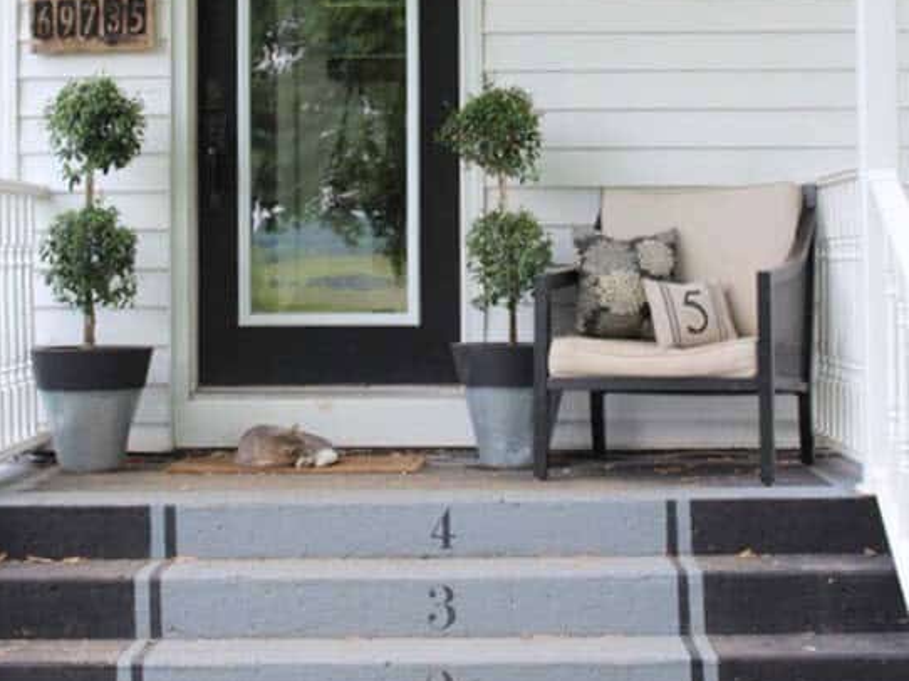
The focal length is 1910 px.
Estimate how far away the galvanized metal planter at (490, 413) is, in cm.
530.9
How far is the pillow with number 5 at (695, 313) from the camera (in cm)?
539.1
